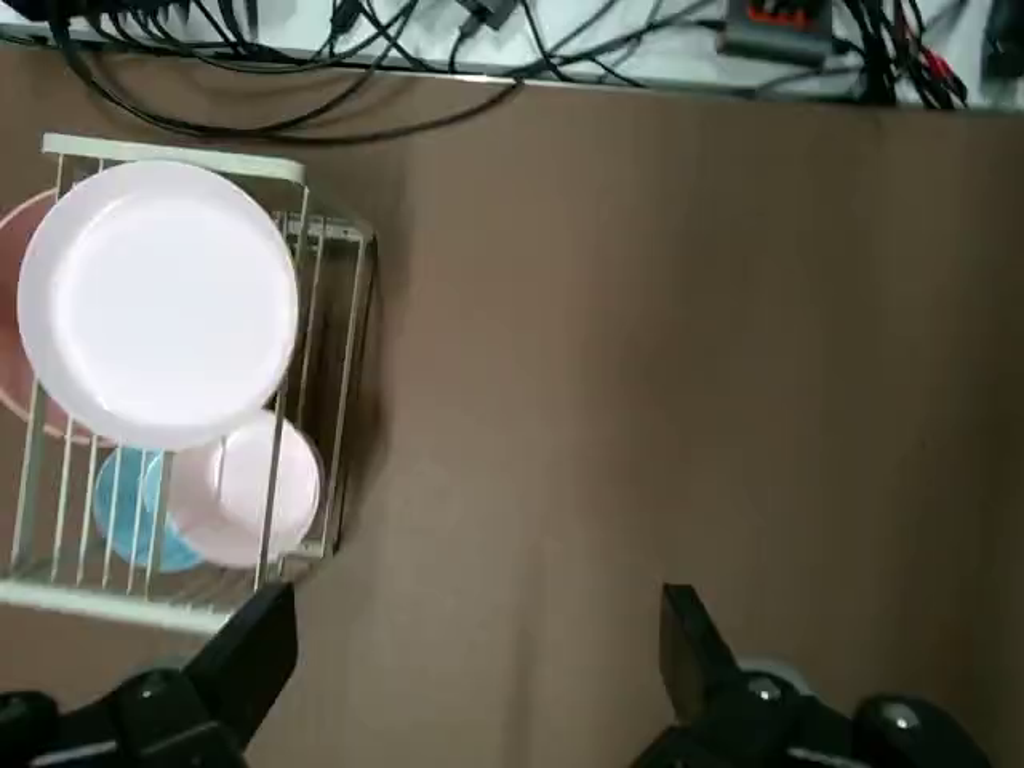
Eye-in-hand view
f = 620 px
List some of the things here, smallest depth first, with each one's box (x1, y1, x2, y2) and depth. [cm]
1. white plate: [18, 162, 298, 450]; 40.7 cm
2. white wire dish rack: [0, 134, 376, 634]; 44.9 cm
3. light pink bowl: [0, 189, 91, 445]; 45.8 cm
4. white plate: [168, 411, 323, 568]; 49.4 cm
5. blue bowl: [93, 448, 202, 573]; 50.0 cm

